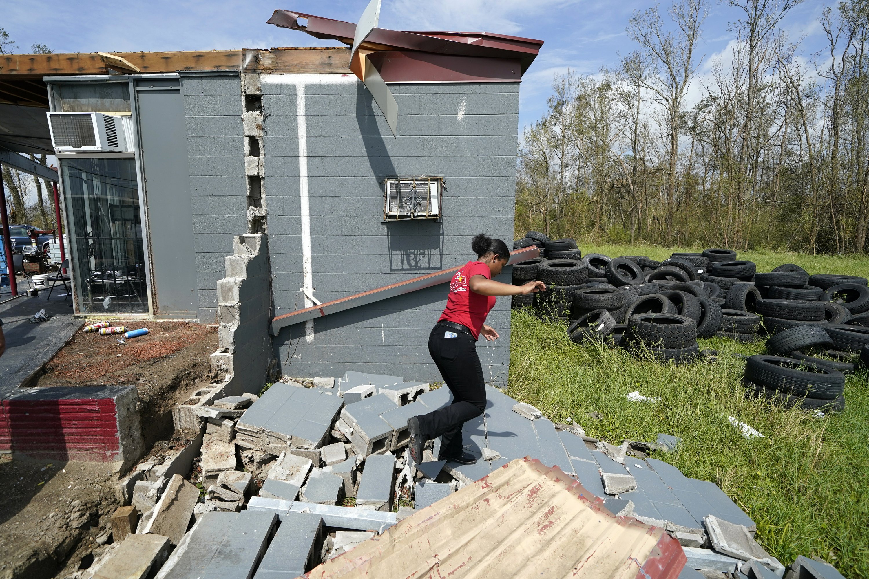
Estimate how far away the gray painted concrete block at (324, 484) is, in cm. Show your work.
Endpoints: (303, 487), (340, 497)
Actual size ≈ 30.1 cm
Apparent size = √((340 - 303)² + (497 - 487)²) = 38 px
Focal length ≈ 430 px
Depth = focal length × actual size / apparent size = 430 × 30.1 / 38 = 340.6 cm
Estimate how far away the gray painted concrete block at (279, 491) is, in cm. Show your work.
Endpoints: (261, 487), (298, 492)
Actual size ≈ 28.2 cm
Apparent size = √((298 - 261)² + (492 - 487)²) = 37 px
Depth = focal length × actual size / apparent size = 430 × 28.2 / 37 = 327.7 cm
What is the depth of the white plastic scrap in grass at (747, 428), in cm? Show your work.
Endpoints: (728, 416), (762, 437)
Actual size ≈ 40.0 cm
Apparent size = √((762 - 728)² + (437 - 416)²) = 40 px
Depth = focal length × actual size / apparent size = 430 × 40.0 / 40 = 430.0 cm
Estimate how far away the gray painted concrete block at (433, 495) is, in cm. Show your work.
Endpoints: (414, 491), (452, 491)
Actual size ≈ 28.0 cm
Apparent size = 452 - 414 = 38 px
Depth = focal length × actual size / apparent size = 430 × 28.0 / 38 = 316.8 cm
